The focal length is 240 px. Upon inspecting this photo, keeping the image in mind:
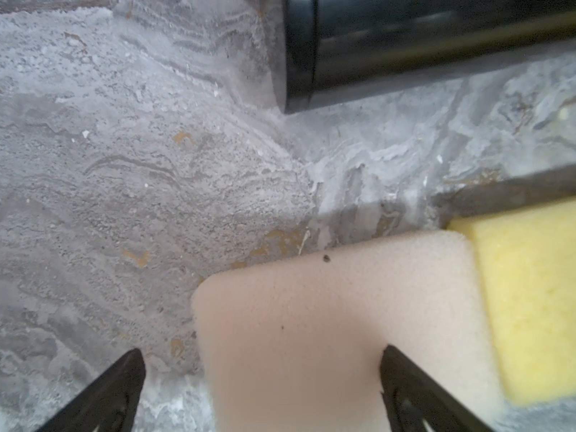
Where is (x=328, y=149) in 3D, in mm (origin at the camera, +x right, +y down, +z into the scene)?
(18, -30, 120)

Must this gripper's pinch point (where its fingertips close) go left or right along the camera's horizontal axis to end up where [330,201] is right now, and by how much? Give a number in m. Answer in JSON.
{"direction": "right", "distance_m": 0.031}

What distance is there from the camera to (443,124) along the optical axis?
0.124 m

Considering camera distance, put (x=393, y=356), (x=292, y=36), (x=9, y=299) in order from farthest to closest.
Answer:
(x=9, y=299)
(x=393, y=356)
(x=292, y=36)

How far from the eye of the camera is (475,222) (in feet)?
0.342

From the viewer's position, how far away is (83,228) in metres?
0.113

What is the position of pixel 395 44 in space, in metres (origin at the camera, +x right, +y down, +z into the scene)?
(0.031, -0.047, 0.076)

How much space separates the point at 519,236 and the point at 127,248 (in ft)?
0.559

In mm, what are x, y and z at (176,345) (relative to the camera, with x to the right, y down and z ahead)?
(-56, 61, 115)

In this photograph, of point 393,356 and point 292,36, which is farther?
point 393,356

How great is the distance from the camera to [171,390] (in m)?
0.115

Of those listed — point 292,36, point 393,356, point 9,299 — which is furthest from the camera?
point 9,299

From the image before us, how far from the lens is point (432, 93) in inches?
4.85

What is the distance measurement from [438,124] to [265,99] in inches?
3.25

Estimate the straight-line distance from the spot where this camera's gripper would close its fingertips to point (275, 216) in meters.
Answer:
0.058

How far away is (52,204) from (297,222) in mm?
127

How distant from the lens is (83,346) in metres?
0.112

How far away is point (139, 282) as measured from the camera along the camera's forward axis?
114 mm

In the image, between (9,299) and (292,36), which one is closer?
(292,36)

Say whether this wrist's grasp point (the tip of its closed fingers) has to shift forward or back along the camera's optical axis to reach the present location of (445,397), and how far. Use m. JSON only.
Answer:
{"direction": "back", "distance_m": 0.022}

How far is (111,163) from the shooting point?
11.4cm

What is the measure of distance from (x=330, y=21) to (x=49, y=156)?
14.3cm

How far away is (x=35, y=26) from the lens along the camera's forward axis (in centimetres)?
11.3

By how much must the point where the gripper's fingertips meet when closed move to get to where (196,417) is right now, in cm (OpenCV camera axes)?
(-3.6, 4.3, 2.2)

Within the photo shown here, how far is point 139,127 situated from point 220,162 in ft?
0.146

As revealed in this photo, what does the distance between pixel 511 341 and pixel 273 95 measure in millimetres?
138
